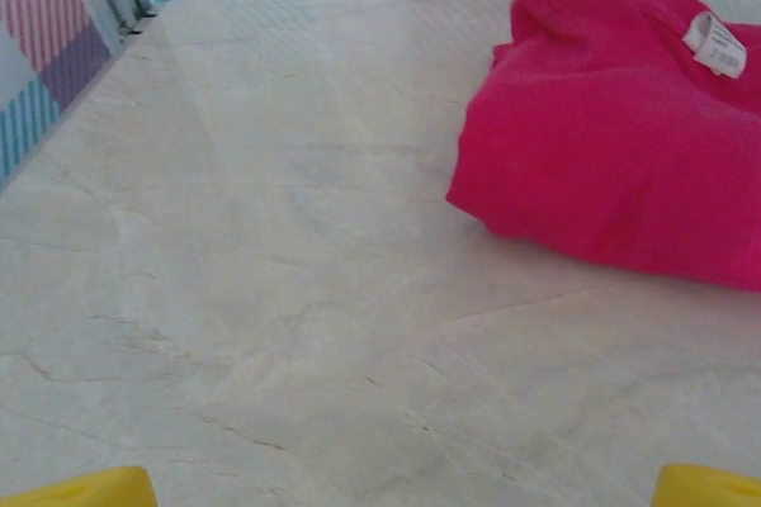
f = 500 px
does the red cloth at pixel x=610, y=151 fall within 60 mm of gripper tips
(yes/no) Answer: No.
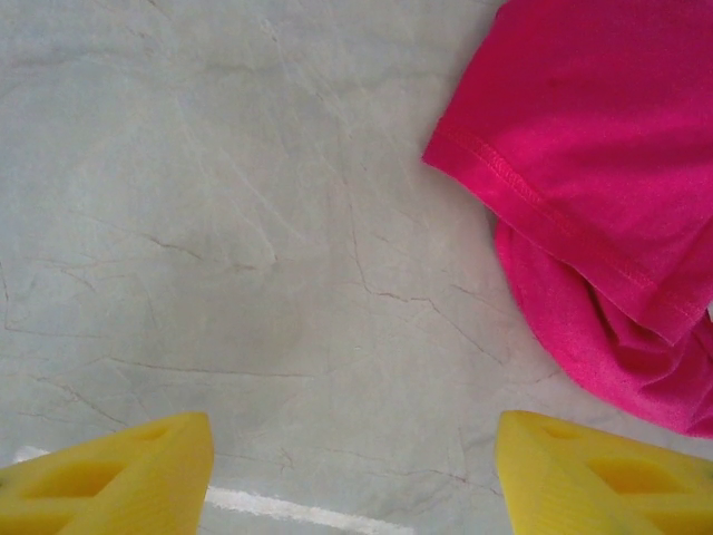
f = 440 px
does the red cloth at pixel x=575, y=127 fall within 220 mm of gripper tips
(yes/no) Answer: Yes.
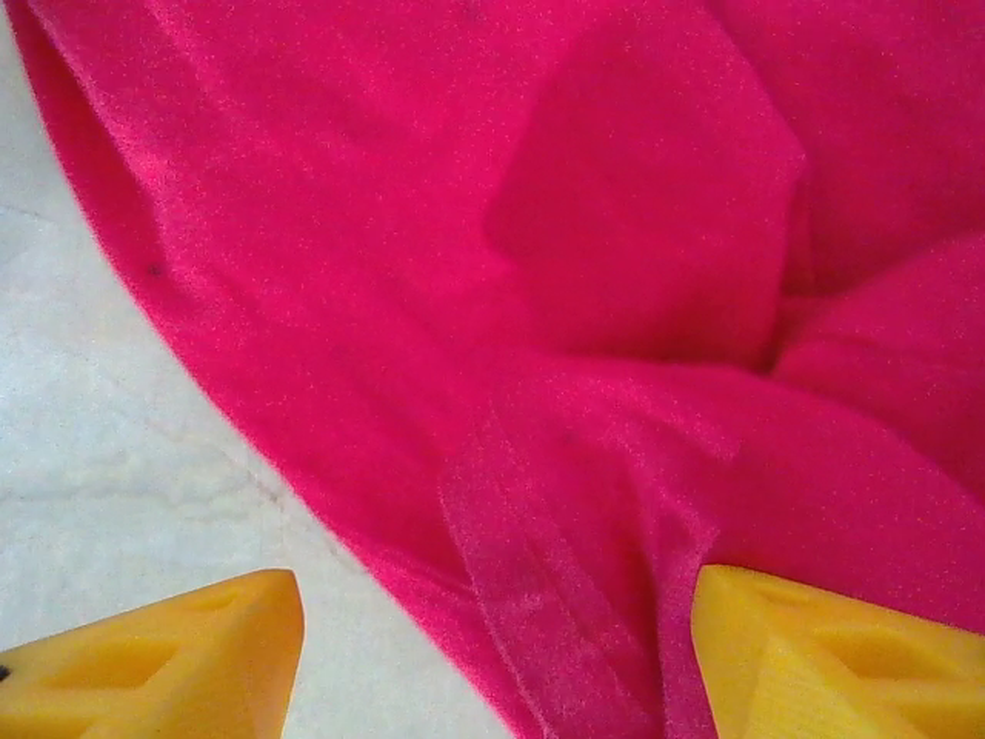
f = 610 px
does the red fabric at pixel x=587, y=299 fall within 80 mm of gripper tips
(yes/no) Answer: Yes.
